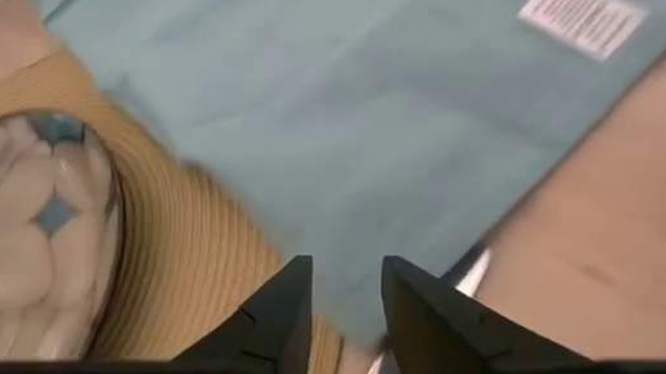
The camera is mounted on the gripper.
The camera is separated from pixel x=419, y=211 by 17.1 centimeters.
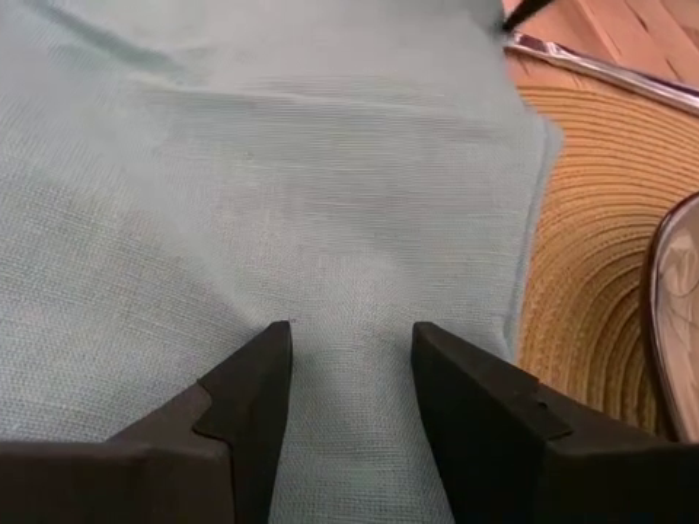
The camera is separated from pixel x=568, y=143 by 17.6 centimeters.
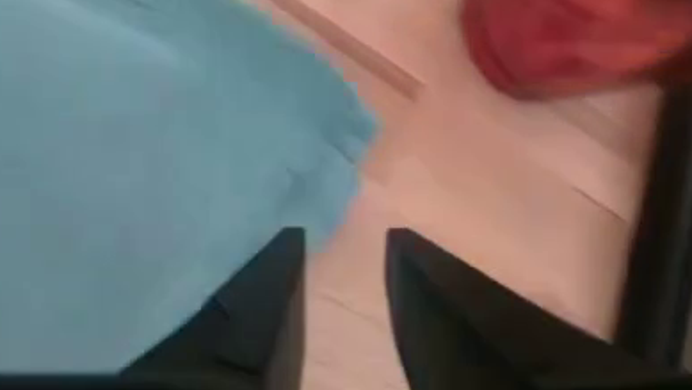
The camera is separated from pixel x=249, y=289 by 7.7 centimeters.
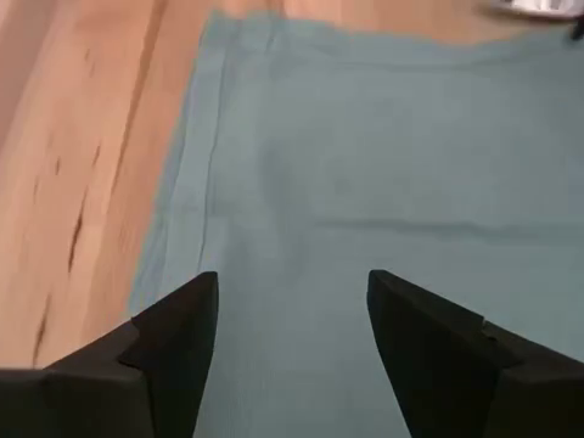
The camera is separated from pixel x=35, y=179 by 17.2 centimeters.
